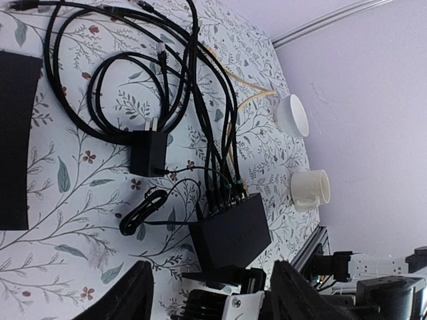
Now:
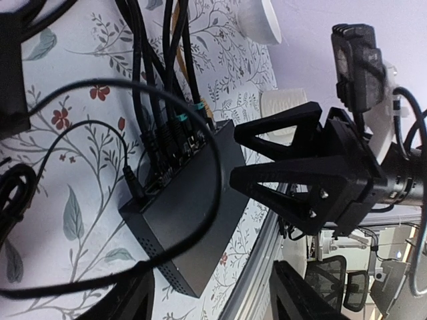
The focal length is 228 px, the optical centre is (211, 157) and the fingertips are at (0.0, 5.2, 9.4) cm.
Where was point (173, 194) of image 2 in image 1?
[218, 223]
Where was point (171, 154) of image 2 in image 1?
[220, 204]
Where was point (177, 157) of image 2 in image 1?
[222, 206]
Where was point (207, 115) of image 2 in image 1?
[244, 187]
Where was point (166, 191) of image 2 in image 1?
[215, 220]
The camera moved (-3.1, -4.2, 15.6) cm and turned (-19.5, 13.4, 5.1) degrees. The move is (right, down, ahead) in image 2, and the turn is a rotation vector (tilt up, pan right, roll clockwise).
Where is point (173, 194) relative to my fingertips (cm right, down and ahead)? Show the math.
Match in image 1: (218, 223)
Lens distortion: small
With the camera's turn undone = (218, 223) rotated by (19.5, -13.4, -5.1) degrees = (167, 145)
Shift in y = 145 - 194 = -49 px
Pixels from centre = 145 - 157 = -12 px
Depth = (focal length * move down - pixels from centre * move ahead) / shift = (228 * (-4.2) - (-12) * 15.6) / (-49) = (-957.6 - (-187.2)) / (-49) = -770.4 / (-49) = 15.7 cm
Right of the camera = (x - centre x) * depth / focal length = (173 - 211) * 15.7 / 228 = -2.6 cm
Down from the camera = (y - centre y) * depth / focal length = (194 - 157) * 15.7 / 228 = 2.5 cm
Offset = (right, down, depth) - fingertips = (-2.6, 2.5, 15.7) - (0.0, 5.2, 9.4) = (-2.6, -2.7, 6.3) cm
Would closing now pinch that exact spot? no
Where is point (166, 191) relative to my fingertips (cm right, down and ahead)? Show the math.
Match in image 1: (215, 220)
Lens distortion: small
With the camera's turn undone = (215, 220) rotated by (19.5, -13.4, -5.1) degrees = (163, 143)
Shift in y = 143 - 191 = -48 px
Pixels from centre = 143 - 157 = -14 px
Depth = (focal length * move down - pixels from centre * move ahead) / shift = (228 * (-4.2) - (-14) * 15.6) / (-48) = (-957.6 - (-218.4)) / (-48) = -739.2 / (-48) = 15.4 cm
Right of the camera = (x - centre x) * depth / focal length = (166 - 211) * 15.4 / 228 = -3.0 cm
Down from the camera = (y - centre y) * depth / focal length = (191 - 157) * 15.4 / 228 = 2.3 cm
Offset = (right, down, depth) - fingertips = (-3.0, 2.3, 15.4) - (0.0, 5.2, 9.4) = (-3.0, -2.9, 6.0) cm
Would closing now pinch that exact spot? no
